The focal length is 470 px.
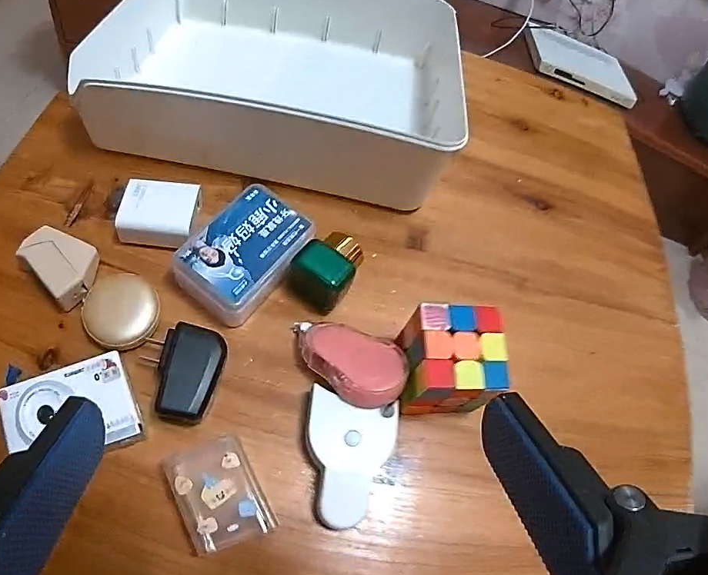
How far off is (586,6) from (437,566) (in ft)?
4.921

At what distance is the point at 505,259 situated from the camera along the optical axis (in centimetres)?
37.2

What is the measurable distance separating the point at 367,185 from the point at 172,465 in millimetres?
234

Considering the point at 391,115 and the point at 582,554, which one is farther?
the point at 391,115

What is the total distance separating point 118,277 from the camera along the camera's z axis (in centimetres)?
28.2

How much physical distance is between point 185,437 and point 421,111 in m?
0.355

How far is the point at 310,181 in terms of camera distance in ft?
1.147

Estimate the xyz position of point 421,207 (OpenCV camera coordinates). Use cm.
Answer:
(5.5, -6.4, 38.0)

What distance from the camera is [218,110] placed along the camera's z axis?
0.957ft

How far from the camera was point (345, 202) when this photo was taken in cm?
36.7

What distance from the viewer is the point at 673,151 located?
1.078 metres

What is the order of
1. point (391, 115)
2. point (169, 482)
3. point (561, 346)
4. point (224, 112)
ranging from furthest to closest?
point (391, 115)
point (561, 346)
point (224, 112)
point (169, 482)

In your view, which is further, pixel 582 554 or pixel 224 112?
pixel 224 112

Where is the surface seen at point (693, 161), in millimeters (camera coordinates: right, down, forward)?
(998, -340, 1083)

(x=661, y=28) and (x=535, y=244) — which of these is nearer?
(x=535, y=244)

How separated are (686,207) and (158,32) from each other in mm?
1530

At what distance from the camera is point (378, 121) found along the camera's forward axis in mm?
419

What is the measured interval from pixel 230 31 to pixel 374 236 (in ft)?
0.983

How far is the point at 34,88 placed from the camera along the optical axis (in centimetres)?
120.3

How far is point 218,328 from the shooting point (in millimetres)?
297

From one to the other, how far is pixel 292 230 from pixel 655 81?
62.23 inches

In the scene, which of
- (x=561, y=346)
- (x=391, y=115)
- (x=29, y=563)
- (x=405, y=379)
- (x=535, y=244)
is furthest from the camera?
(x=391, y=115)

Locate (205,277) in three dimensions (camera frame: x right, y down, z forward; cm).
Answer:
(-8.9, -0.6, 27.8)
